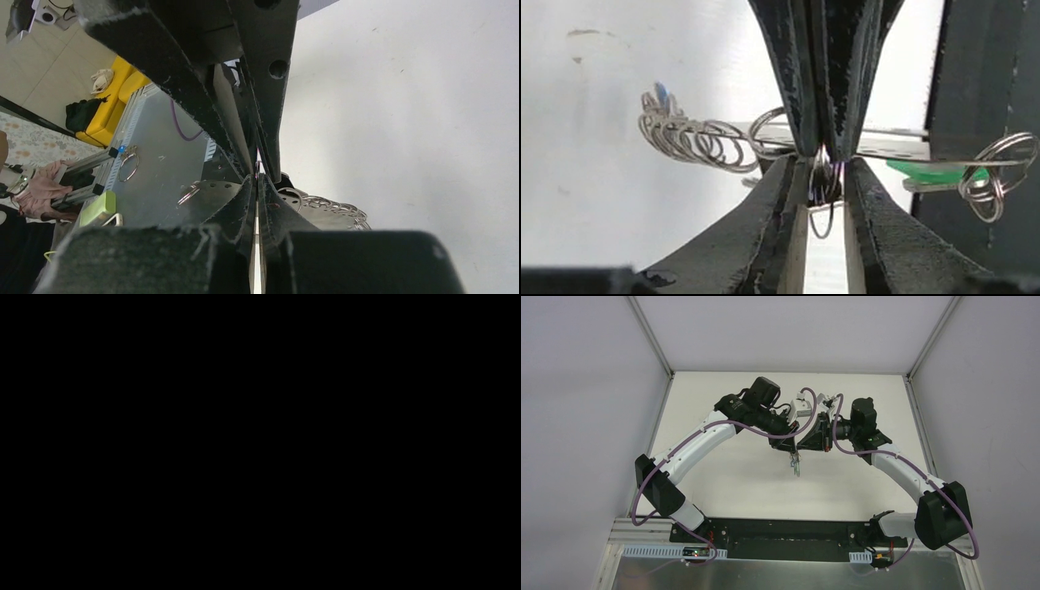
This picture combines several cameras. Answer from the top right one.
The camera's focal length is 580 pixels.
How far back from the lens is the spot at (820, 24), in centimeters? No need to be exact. It's about 11 cm away.
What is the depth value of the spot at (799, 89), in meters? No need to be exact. 0.12 m.
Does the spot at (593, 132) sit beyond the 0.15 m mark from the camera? Yes
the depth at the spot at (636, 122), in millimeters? That's 360 mm.
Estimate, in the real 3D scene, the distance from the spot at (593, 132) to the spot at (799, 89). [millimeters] Just about 265 mm.
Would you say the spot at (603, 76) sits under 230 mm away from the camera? No
